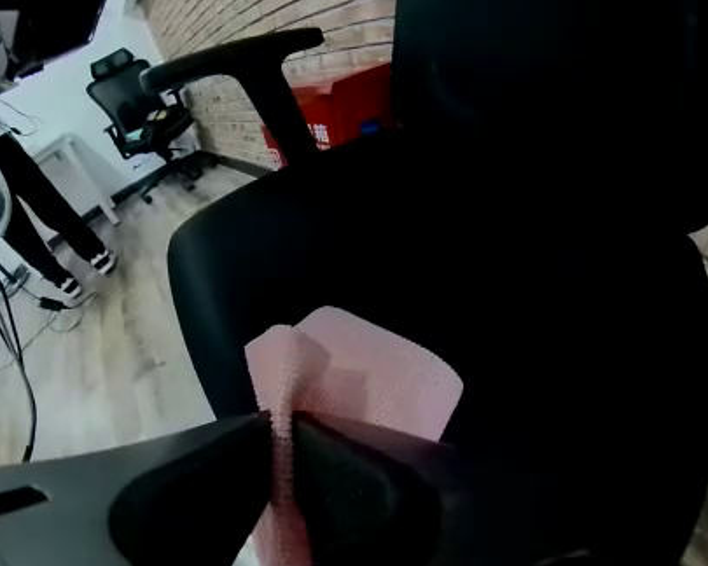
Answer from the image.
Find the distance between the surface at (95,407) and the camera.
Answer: around 53.6 cm
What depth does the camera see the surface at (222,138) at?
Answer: around 154.9 cm
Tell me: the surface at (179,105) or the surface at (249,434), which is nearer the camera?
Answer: the surface at (249,434)
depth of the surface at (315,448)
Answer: around 8.8 cm
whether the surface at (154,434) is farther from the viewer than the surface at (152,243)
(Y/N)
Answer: N
